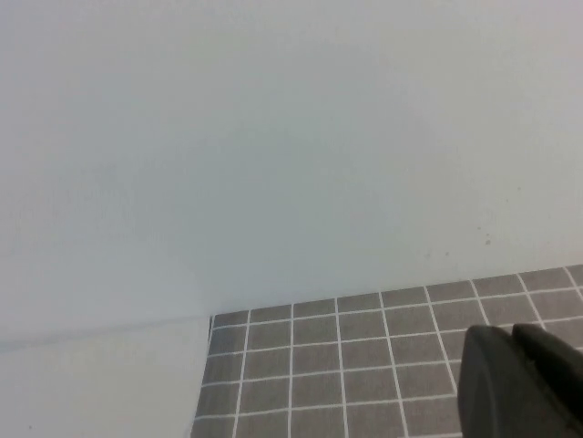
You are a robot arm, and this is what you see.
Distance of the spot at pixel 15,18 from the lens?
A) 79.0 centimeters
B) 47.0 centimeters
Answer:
B) 47.0 centimeters
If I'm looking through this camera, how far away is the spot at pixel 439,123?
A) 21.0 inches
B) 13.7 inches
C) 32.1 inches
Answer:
A) 21.0 inches
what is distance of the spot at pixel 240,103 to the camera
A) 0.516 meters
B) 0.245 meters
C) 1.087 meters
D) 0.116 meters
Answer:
A) 0.516 meters
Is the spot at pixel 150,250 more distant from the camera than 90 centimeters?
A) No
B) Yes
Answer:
A) No
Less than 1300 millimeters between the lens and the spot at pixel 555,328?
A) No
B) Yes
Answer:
B) Yes
